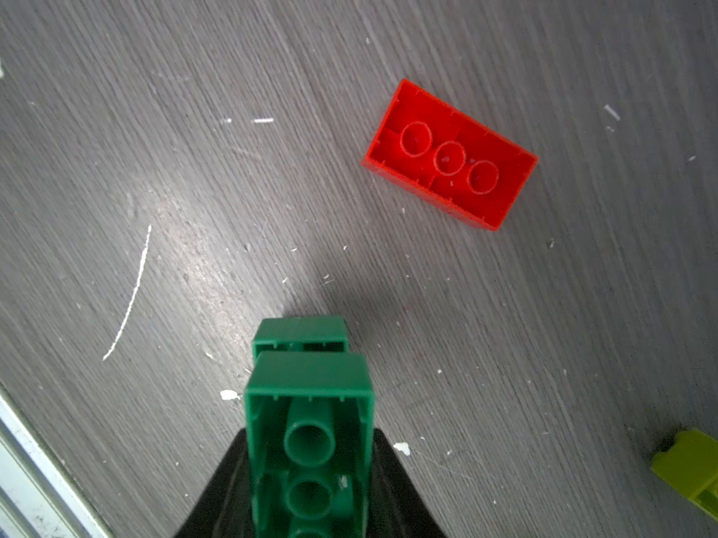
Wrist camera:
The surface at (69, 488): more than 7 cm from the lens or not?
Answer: Yes
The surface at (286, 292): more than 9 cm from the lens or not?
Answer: Yes
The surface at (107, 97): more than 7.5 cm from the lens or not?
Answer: Yes
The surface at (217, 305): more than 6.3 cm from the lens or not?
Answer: Yes
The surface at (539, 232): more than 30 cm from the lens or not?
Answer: No
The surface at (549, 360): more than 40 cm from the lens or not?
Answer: No
